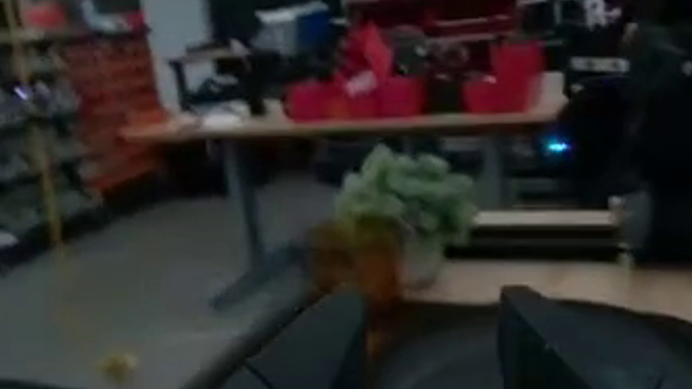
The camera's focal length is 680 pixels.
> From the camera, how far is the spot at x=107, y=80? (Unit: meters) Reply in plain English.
Around 4.63 m.
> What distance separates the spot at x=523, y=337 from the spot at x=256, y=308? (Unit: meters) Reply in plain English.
Best guess: 2.83 m.
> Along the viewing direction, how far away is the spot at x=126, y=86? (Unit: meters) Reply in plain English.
4.75 m or so.
